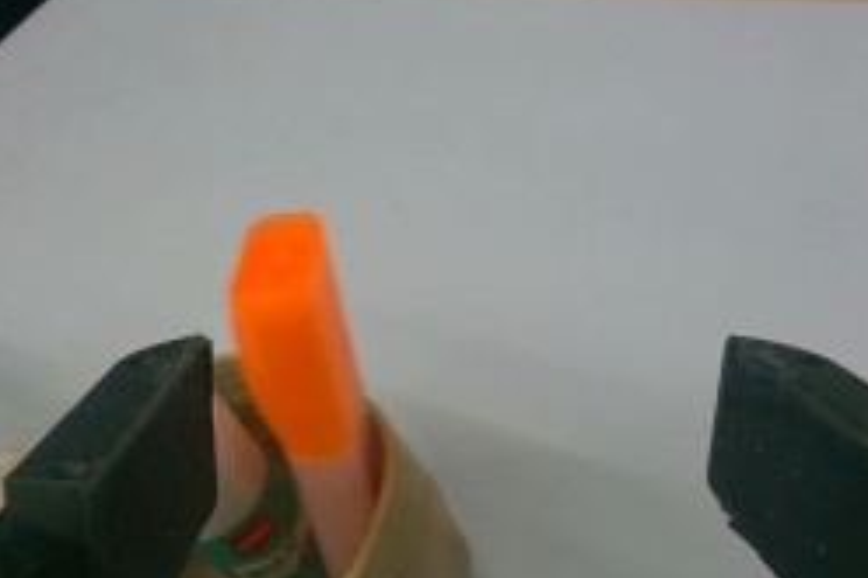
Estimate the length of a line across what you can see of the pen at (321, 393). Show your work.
Physical size ~ 1.8 cm
Edge pixels: (259, 409), (357, 385)
Size in pixels = sqrt((357 - 259)**2 + (409 - 385)**2) = 101 px
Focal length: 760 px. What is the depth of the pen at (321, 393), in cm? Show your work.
Distance = focal length * physical size / size in pixels = 760 * 1.8 / 101 = 13.5 cm
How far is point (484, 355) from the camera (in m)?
0.253
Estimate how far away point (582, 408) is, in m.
0.231
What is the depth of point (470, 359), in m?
0.254
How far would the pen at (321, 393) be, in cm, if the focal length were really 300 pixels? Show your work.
Distance = focal length * physical size / size in pixels = 300 * 1.8 / 101 = 5.3 cm
